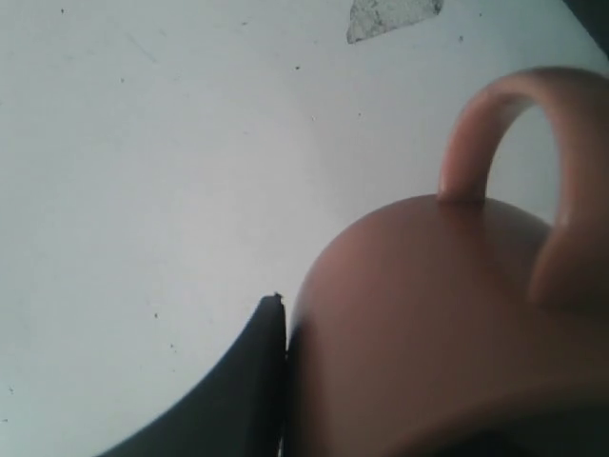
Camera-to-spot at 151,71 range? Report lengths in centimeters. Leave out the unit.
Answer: 21.2
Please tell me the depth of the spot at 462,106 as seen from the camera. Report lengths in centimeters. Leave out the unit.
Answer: 19.8
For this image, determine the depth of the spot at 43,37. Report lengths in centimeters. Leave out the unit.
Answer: 21.8
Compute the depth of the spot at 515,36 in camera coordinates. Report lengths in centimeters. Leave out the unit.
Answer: 19.5
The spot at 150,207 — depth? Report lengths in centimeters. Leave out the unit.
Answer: 21.4
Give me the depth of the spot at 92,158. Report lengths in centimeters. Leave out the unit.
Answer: 21.6
